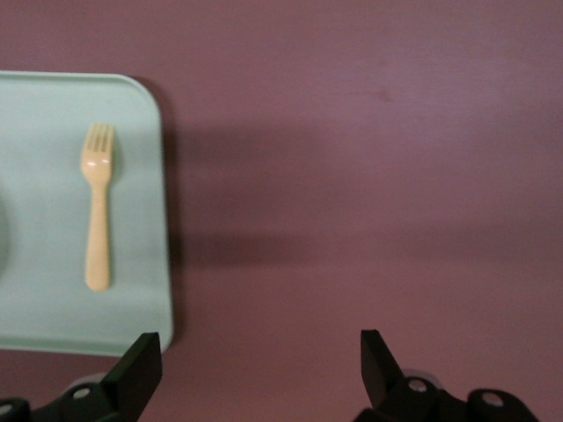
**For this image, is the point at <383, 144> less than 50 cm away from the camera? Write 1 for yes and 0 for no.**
1

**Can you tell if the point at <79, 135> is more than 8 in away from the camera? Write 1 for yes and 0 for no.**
1

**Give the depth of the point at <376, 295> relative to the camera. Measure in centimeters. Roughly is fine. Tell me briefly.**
From where the picture was taken, the point at <376, 295> is about 31 cm away.

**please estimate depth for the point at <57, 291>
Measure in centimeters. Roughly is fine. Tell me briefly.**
The range from the camera to the point at <57, 291> is 33 cm.

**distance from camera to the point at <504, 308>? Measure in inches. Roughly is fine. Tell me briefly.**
Along the camera's viewing axis, the point at <504, 308> is 12 in out.

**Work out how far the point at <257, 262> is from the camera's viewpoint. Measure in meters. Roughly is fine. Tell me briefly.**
The z-distance from the camera to the point at <257, 262> is 0.31 m.

